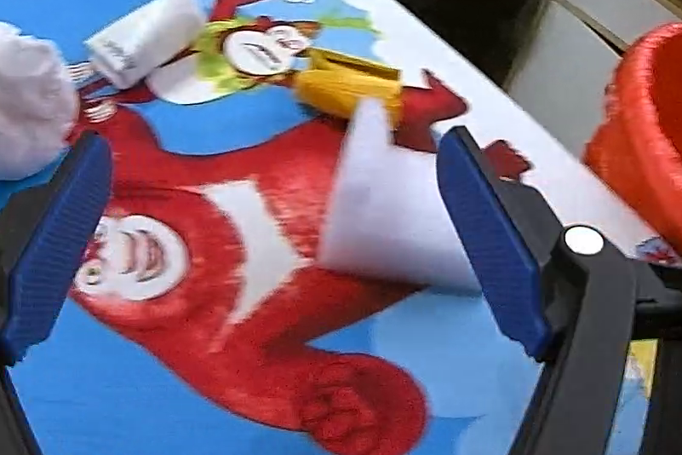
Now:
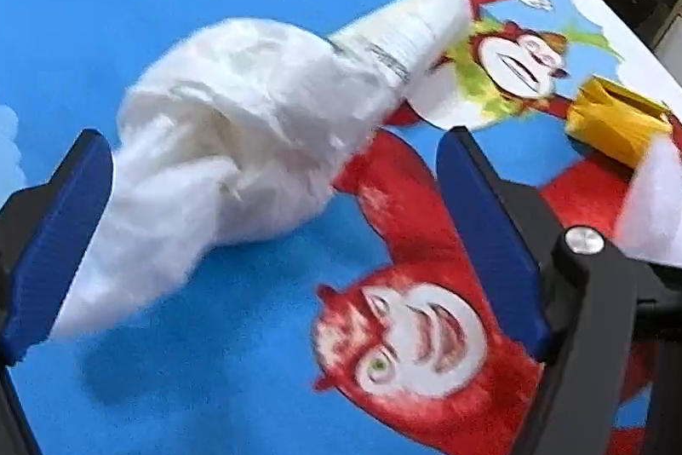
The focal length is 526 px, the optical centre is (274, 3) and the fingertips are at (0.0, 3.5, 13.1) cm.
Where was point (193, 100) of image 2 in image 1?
out of view
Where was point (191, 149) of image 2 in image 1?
out of view
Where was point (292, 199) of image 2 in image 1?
[21, 144]
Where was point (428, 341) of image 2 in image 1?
[134, 257]
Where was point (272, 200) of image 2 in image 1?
out of view
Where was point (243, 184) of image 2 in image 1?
out of view
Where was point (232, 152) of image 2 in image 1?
out of view
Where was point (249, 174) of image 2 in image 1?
out of view
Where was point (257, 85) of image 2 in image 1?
out of view
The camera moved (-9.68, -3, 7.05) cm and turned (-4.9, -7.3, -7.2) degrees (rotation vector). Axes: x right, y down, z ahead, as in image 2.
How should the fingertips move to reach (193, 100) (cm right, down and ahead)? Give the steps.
Match in image 1: out of view, so can't triangulate
Depth by eye ~ 14.1 cm
Right of the camera = (x - centre x) * depth / focal length = (193 - 274) * 14.1 / 526 = -2.2 cm
Down from the camera = (y - centre y) * depth / focal length = (100 - 3) * 14.1 / 526 = 2.6 cm
Offset = (right, down, depth) - fingertips = (-2.2, 2.6, 14.1) - (0.0, 3.5, 13.1) = (-2.2, -0.9, 1.0) cm
Between the fingers? maybe
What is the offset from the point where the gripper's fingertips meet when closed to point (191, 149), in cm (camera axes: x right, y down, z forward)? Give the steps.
Match in image 1: out of view, so can't triangulate
Depth by eye ~ 14.0 cm
Right of the camera = (x - centre x) * depth / focal length = (191 - 274) * 14.0 / 526 = -2.2 cm
Down from the camera = (y - centre y) * depth / focal length = (149 - 3) * 14.0 / 526 = 3.9 cm
Offset = (right, down, depth) - fingertips = (-2.2, 3.9, 14.0) - (0.0, 3.5, 13.1) = (-2.2, 0.4, 0.9) cm
Between the fingers? maybe
